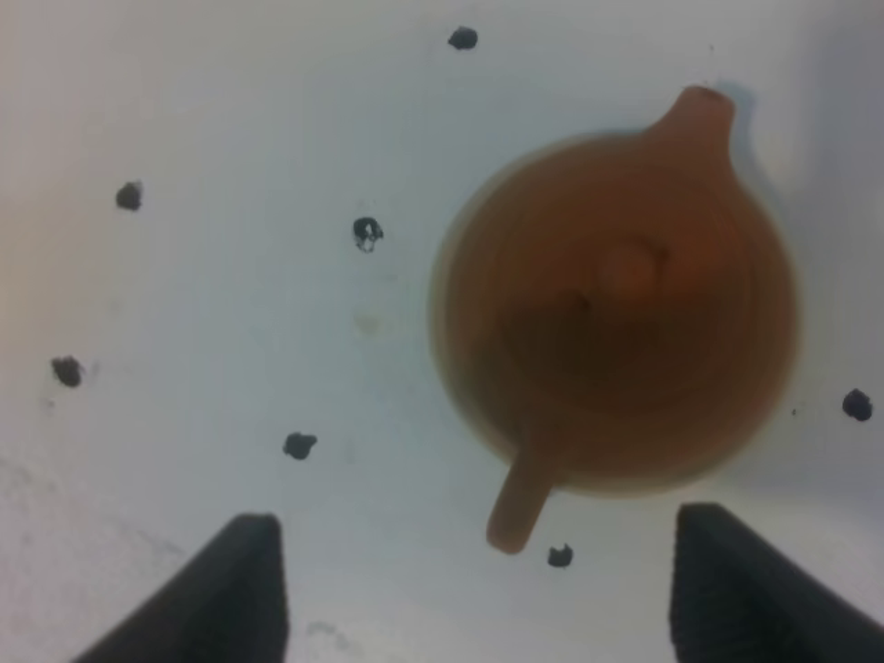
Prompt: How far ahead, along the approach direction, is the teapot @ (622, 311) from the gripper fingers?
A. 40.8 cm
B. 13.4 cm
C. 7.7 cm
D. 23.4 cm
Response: C. 7.7 cm

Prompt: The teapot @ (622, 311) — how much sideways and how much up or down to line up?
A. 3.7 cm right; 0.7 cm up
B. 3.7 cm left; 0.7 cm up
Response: A. 3.7 cm right; 0.7 cm up

